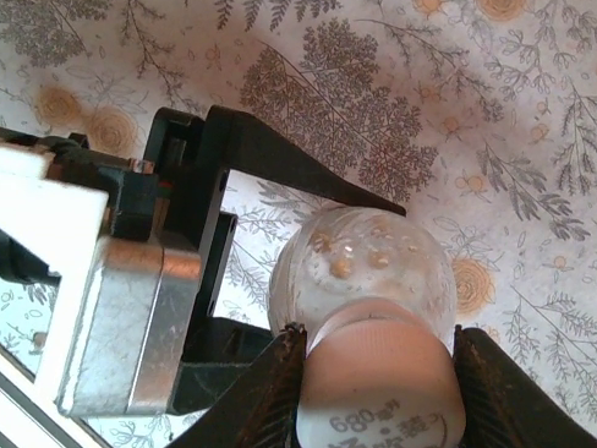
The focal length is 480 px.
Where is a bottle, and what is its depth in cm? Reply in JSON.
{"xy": [374, 440], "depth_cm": 8.4}
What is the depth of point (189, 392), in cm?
16.6
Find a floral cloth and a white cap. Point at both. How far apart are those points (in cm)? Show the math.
Floral cloth: at (530, 67), depth ≈ 35.7 cm
White cap: at (381, 413), depth ≈ 8.4 cm
Offset in the image plane ≈ 17.8 cm
Depth offset = 35.7 - 8.4 = 27.3 cm
Straight-line distance = √(offset in the image plane² + depth offset²) = √(17.8² + 27.3²) = 32.6 cm
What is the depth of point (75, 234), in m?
0.109
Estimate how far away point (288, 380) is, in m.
0.079
